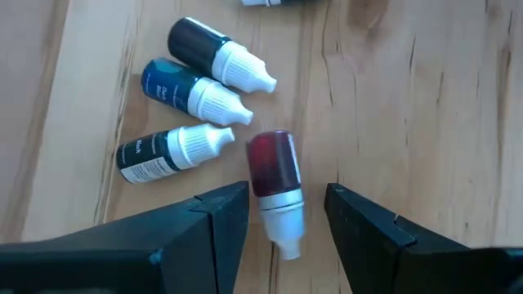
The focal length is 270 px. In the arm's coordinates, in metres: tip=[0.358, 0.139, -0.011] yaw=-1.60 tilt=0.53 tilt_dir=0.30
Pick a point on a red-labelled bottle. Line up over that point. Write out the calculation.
Red-labelled bottle: pixel (271, 151)
Where the gripper would land: (292, 192)
Error right in the image ≈ -0.006 m
Error up in the image ≈ 0.016 m
Image right, in the arm's axes = (cos(yaw), sin(yaw)) = (cos(-1.60), sin(-1.60)) = (-0.029, -1.000)
Image up, in the arm's axes = (-sin(yaw), cos(yaw)) = (1.000, -0.029)
Move = error right * image right + error up * image up = -0.006 * (-0.029, -1.000) + 0.016 * (1.000, -0.029) = (0.016, 0.006) m
Target = tip + move = (0.358, 0.139) + (0.016, 0.006) = (0.374, 0.145) m
Distance to move = sqrt(0.016^2 + 0.006^2) = 0.017 m
Lined up before moving (within 0.02 m)? 0.017 < 0.02, so yes
